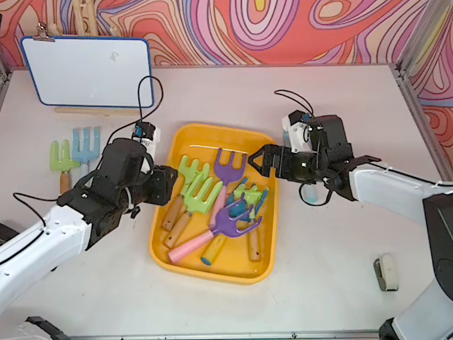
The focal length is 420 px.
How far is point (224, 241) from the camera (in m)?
0.885
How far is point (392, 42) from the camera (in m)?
1.215
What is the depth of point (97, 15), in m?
1.132
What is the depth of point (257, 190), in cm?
94.0
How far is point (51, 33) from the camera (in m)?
0.942
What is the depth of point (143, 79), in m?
0.672
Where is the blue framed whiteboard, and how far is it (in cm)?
(118, 65), 98.8 cm
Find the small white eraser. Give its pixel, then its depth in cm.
(386, 269), 82.7 cm
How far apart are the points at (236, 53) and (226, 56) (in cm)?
3.0
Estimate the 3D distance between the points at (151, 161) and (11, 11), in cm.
68.9
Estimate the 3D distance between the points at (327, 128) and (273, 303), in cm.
36.4
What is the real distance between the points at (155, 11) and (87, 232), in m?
0.702
